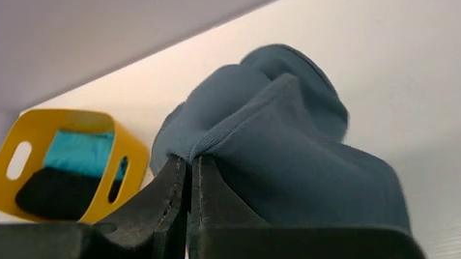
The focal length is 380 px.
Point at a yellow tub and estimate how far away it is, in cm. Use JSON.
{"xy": [35, 129], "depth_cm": 80.6}
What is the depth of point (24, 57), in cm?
85.8
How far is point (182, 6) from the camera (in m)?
0.765
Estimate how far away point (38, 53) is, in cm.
85.1
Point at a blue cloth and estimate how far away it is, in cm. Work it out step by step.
Location: (80, 153)
Edges: (73, 171), (81, 134)
Apparent span = √((81 - 73)² + (171 - 134)²) = 38 px
Physical span ≈ 7.9 cm
Depth = focal length × physical span / apparent span = 380 × 7.9 / 38 = 79.0 cm
